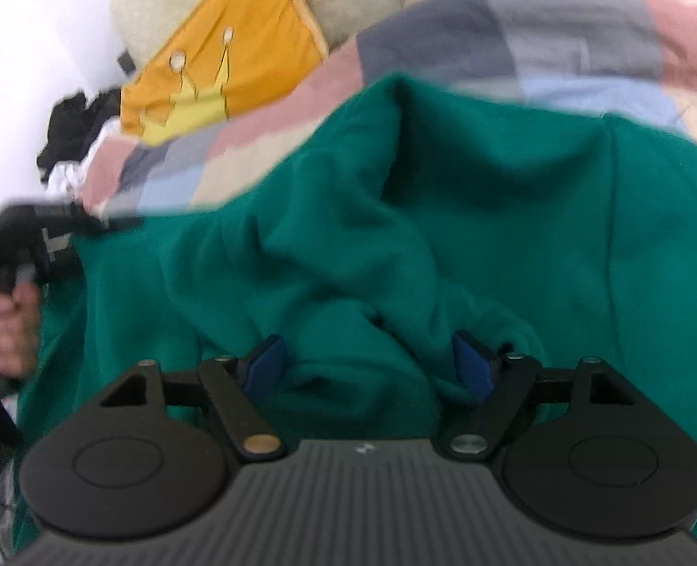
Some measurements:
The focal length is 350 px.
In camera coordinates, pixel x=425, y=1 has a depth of 13.0 inches.
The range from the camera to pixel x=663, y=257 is 4.9 inches.
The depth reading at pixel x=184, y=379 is 3.3 inches.
